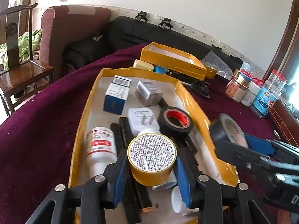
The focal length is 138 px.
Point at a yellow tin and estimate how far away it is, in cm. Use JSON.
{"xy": [151, 160], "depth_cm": 10.2}
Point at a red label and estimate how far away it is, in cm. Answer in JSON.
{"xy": [101, 143], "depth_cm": 14.0}
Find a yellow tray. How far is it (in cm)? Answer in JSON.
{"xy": [81, 126], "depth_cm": 14.4}
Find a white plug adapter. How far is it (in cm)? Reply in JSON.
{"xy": [143, 120], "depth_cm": 20.4}
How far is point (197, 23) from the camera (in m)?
1.368
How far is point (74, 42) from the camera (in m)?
1.088
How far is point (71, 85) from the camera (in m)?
0.240
